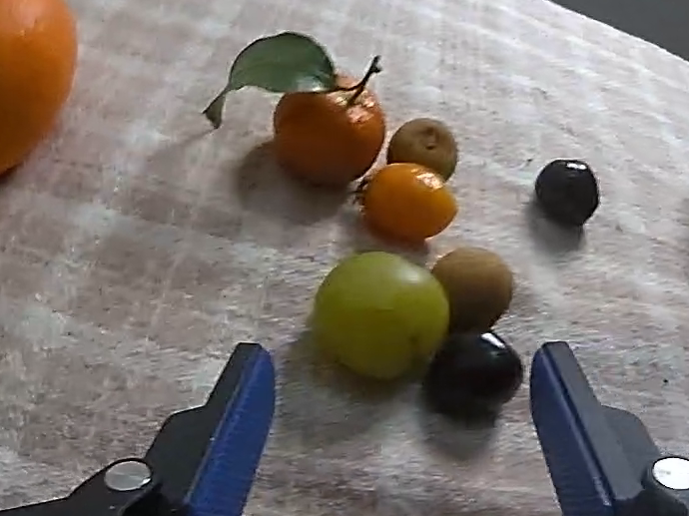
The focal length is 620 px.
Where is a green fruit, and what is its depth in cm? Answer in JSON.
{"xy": [380, 311], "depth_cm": 14.9}
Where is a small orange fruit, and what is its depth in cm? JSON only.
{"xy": [408, 204], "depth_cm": 19.3}
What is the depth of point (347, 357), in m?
0.150
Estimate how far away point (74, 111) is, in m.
0.190
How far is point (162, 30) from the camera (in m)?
0.237
